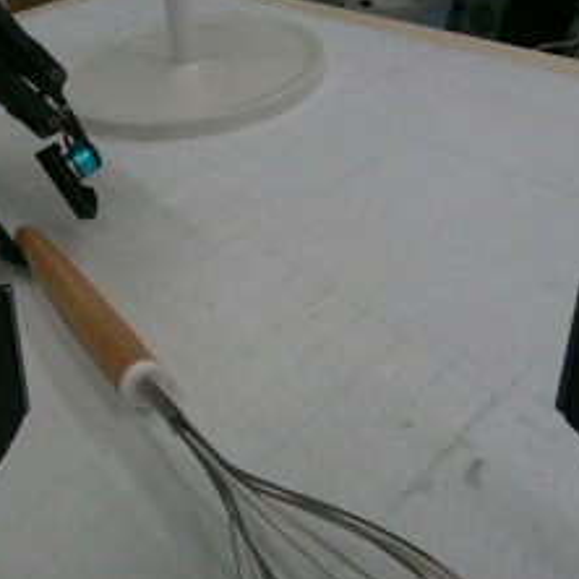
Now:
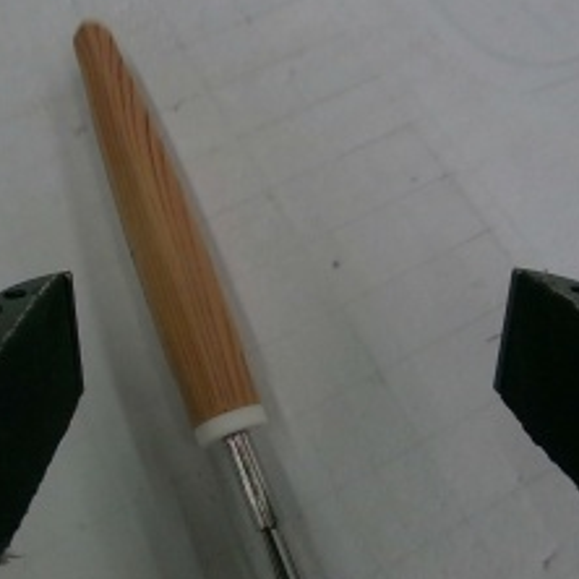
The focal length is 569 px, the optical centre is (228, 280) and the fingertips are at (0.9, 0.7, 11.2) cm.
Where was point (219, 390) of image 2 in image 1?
[128, 354]
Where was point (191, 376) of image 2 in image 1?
[110, 354]
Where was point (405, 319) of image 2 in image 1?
[258, 321]
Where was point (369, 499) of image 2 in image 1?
[255, 412]
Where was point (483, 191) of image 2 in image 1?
[290, 253]
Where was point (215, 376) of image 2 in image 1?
[124, 347]
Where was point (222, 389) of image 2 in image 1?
[130, 353]
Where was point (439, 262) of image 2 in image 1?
[272, 290]
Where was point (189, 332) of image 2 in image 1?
[111, 332]
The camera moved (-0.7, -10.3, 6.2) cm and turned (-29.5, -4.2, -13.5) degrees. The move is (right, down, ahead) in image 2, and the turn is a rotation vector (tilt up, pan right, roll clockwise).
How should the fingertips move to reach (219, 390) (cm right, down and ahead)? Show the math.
In image 1: (128, 354)
Lens distortion: small
With the camera's turn undone = (128, 354) rotated by (29.5, 4.2, 13.5) degrees = (186, 29)
Shift in y = 29 - 390 = -361 px
Pixels from centre = 29 - 280 = -251 px
Depth = (focal length * move down - pixels from centre * move ahead) / shift = (569 * (-10.3) - (-251) * 6.2) / (-361) = (-5860.7 - (-1556.2)) / (-361) = -4304.5 / (-361) = 11.9 cm
Right of the camera = (x - centre x) * depth / focal length = (219 - 228) * 11.9 / 569 = -0.2 cm
Down from the camera = (y - centre y) * depth / focal length = (390 - 280) * 11.9 / 569 = 2.3 cm
Offset = (right, down, depth) - fingertips = (-0.2, 2.3, 11.9) - (0.9, 0.7, 11.2) = (-1.1, 1.6, 0.7) cm
Would the fingertips close on that exact spot? maybe
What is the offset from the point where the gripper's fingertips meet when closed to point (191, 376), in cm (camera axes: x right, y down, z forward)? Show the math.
In image 1: (110, 354)
Lens distortion: small
With the camera's turn undone = (110, 354) rotated by (29.5, 4.2, 13.5) degrees = (167, 25)
Shift in y = 25 - 376 = -351 px
Pixels from centre = 25 - 280 = -255 px
Depth = (focal length * move down - pixels from centre * move ahead) / shift = (569 * (-10.3) - (-255) * 6.2) / (-351) = (-5860.7 - (-1581)) / (-351) = -4279.7 / (-351) = 12.2 cm
Right of the camera = (x - centre x) * depth / focal length = (191 - 228) * 12.2 / 569 = -0.8 cm
Down from the camera = (y - centre y) * depth / focal length = (376 - 280) * 12.2 / 569 = 2.1 cm
Offset = (right, down, depth) - fingertips = (-0.8, 2.1, 12.2) - (0.9, 0.7, 11.2) = (-1.7, 1.4, 1.0) cm
Would the fingertips close on that exact spot? maybe
